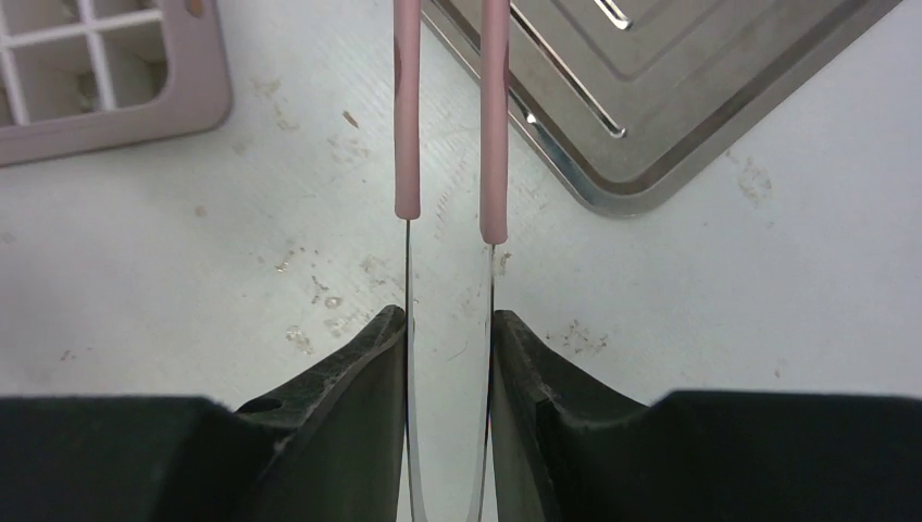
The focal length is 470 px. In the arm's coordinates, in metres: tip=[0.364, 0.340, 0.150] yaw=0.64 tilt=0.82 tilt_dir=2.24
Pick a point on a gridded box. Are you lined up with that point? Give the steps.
Gridded box: pixel (113, 64)
Where the gripper would land, going straight down: (459, 278)
Error right in the image ≈ -0.179 m
Error up in the image ≈ 0.115 m
Image right, in the arm's axes = (cos(yaw), sin(yaw)) = (cos(0.64), sin(0.64)) = (0.802, 0.597)
Image up, in the arm's axes = (-sin(yaw), cos(yaw)) = (-0.597, 0.802)
Move = error right * image right + error up * image up = -0.179 * (0.802, 0.597) + 0.115 * (-0.597, 0.802) = (-0.212, -0.015) m
New position = tip + move = (0.364, 0.340) + (-0.212, -0.015) = (0.152, 0.325) m
Length of the move = sqrt((-0.212)^2 + (-0.015)^2) = 0.213 m
Lined up (within 0.02 m)? 0.213 >= 0.02, so no
